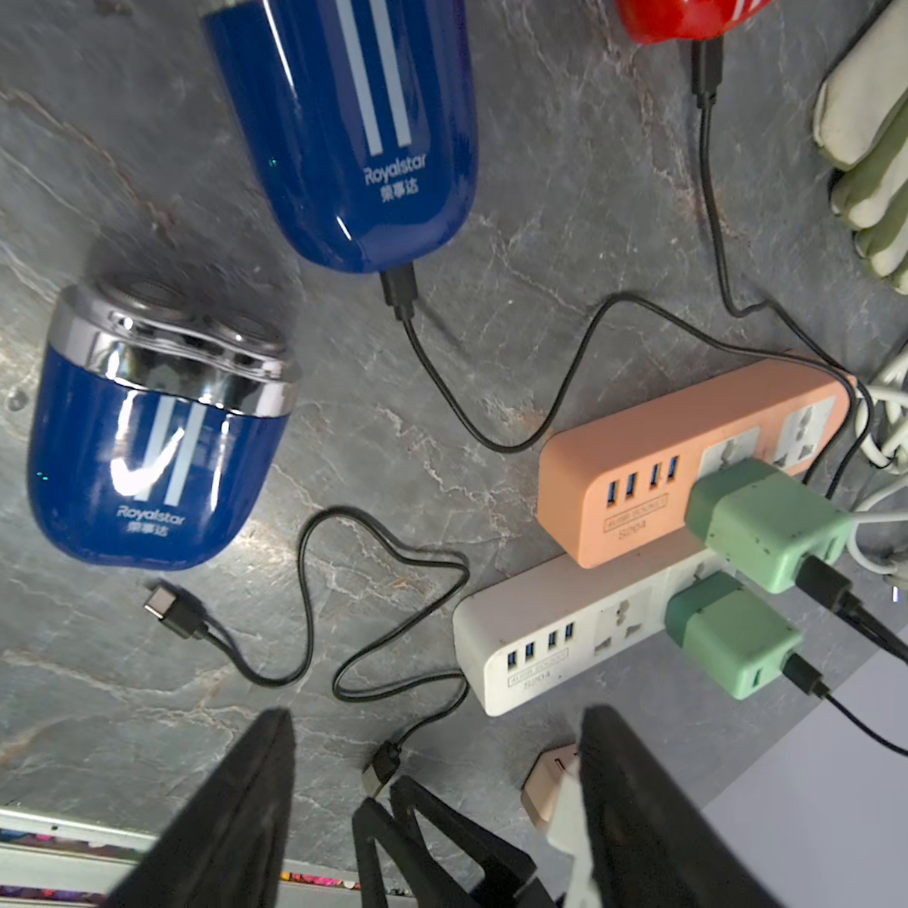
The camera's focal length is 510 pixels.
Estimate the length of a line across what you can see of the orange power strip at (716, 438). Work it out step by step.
Actual size ≈ 15.2 cm
Edges: (537, 517), (839, 384)
Size in pixels = sqrt((839 - 537)^2 + (517 - 384)^2) = 330 px
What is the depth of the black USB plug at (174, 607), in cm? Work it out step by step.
Actual size ≈ 2.4 cm
Edges: (151, 592), (209, 630)
Size in pixels = sqrt((209 - 151)^2 + (630 - 592)^2) = 69 px
Distance = focal length * actual size / size in pixels = 510 * 2.4 / 69 = 17.7 cm
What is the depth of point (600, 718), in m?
0.084
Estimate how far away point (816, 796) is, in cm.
59.8
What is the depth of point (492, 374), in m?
0.192
